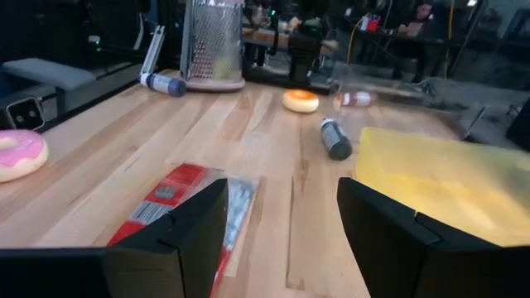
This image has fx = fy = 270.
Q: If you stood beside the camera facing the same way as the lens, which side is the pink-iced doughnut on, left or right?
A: Left
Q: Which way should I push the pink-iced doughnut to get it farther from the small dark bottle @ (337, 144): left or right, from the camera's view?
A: Left
